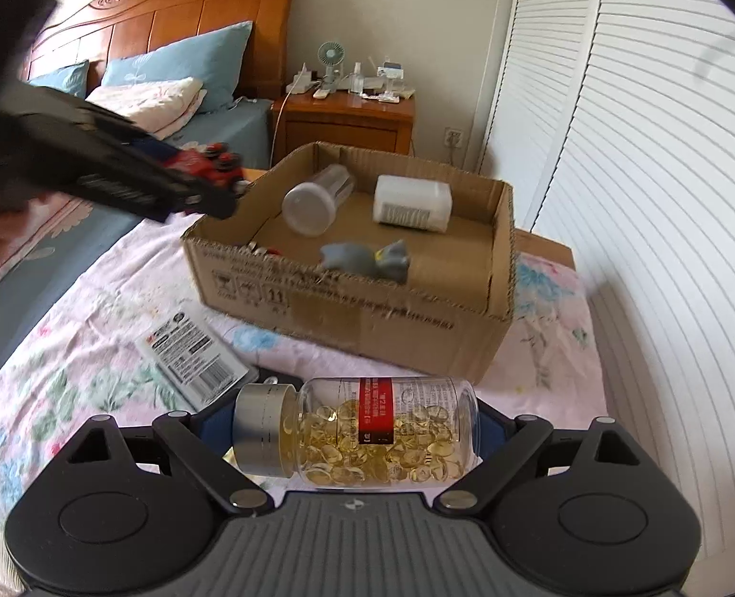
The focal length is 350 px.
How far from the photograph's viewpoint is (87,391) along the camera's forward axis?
0.732ft

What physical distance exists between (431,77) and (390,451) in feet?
4.952

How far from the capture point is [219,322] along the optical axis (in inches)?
11.41

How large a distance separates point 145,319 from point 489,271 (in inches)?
13.28

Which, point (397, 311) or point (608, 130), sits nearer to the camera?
point (397, 311)

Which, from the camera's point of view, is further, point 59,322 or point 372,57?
point 372,57

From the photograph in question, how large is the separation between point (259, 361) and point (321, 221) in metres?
0.151

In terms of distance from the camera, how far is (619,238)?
1.416 ft

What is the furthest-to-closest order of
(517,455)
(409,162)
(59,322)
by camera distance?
1. (409,162)
2. (59,322)
3. (517,455)

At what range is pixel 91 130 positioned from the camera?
122 mm

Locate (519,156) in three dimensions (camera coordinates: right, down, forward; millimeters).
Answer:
(463, -433, 954)

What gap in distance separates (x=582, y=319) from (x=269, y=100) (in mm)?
1224

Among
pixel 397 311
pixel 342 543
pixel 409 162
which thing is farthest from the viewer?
pixel 409 162

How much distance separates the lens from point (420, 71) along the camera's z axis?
4.035 ft

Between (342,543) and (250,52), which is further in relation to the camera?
(250,52)

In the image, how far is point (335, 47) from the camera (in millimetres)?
1052

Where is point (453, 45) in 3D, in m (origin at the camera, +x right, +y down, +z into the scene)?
(0.352, -1.016, 1.131)

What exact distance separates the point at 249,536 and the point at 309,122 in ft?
3.943

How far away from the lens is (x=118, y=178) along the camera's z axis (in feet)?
0.354

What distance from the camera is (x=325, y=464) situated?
10.6 centimetres

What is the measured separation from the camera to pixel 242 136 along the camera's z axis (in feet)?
3.038

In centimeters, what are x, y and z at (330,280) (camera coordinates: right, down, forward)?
(-2.4, -1.2, 23.1)

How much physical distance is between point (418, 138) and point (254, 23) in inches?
33.22
